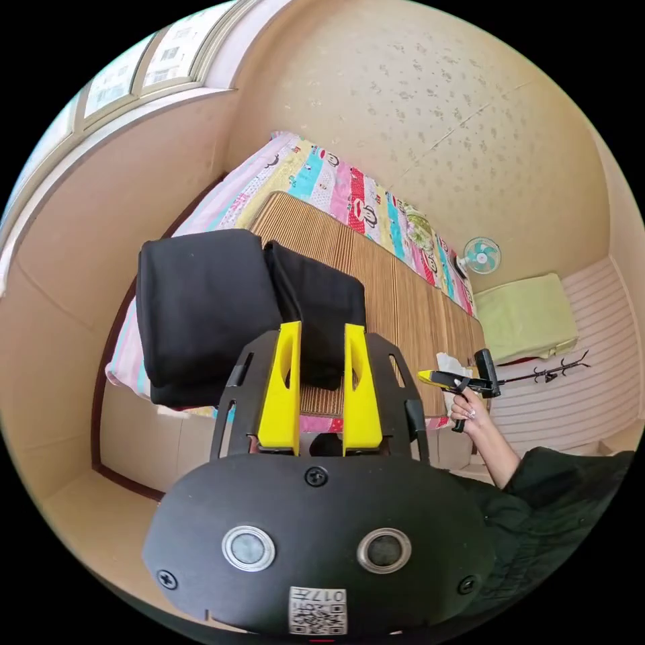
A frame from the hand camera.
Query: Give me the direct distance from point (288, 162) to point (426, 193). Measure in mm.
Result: 1088
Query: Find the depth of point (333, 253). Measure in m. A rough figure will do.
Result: 0.68
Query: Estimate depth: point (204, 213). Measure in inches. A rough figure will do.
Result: 19
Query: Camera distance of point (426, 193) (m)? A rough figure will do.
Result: 1.14
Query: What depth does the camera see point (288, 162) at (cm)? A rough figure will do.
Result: 72
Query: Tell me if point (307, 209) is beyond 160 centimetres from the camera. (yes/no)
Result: no
